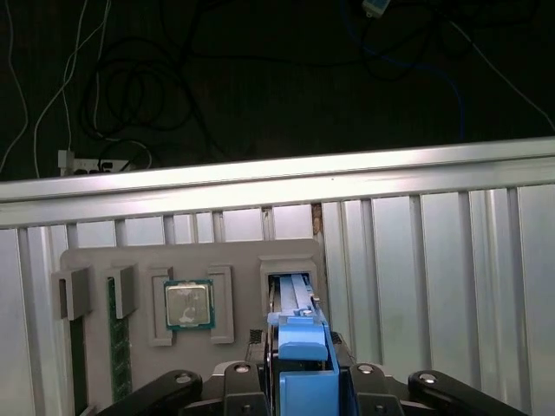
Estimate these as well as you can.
<question>What's the processor chip's width, in centimeters?</question>
<answer>3.6 cm.</answer>
<question>So how far away from us is the processor chip in this picture, in centimeters?</question>
<answer>25.7 cm.</answer>
<question>What's the depth to the ribbed metal worktop, in centimeters?</question>
<answer>27.8 cm.</answer>
<question>Estimate how far from the lens the green memory stick is. Use centimeters.</question>
<answer>25.1 cm.</answer>
